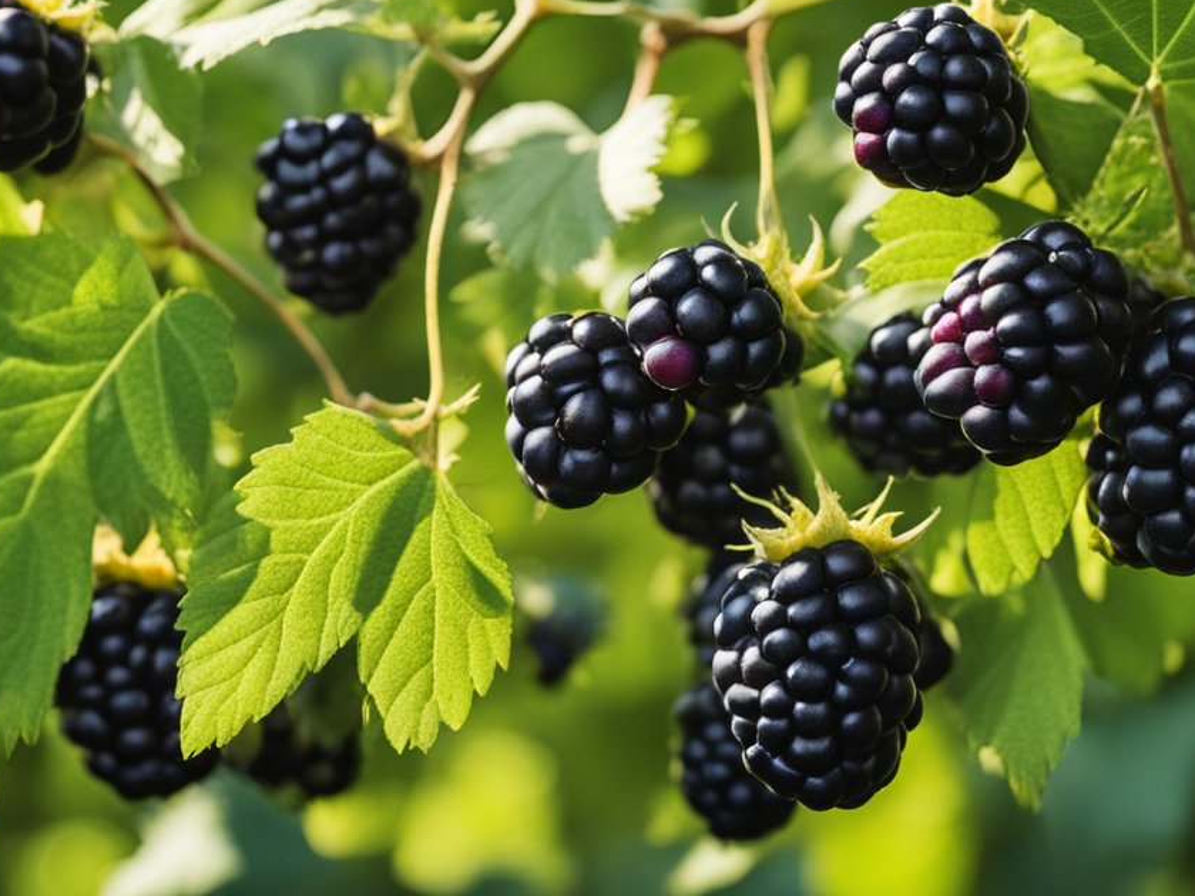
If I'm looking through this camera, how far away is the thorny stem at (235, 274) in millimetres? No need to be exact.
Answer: ~281 millimetres
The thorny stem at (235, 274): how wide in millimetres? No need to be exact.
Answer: ~2 millimetres
